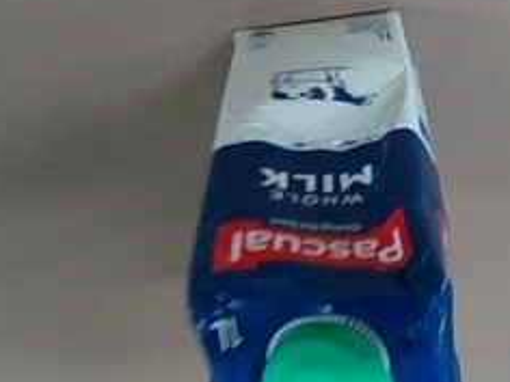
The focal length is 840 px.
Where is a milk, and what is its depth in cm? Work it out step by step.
Position in the image: (325, 268)
Opposite edges: (188, 283), (448, 254)
Size in the image = √((448 − 188)² + (283 − 254)²) = 262 px
Real size ≈ 7.2 cm
Distance = focal length × real size / size in the image = 840 × 7.2 / 262 = 23.1 cm
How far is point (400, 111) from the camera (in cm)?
30.1
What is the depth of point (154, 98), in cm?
39.3
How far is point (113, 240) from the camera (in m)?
0.427
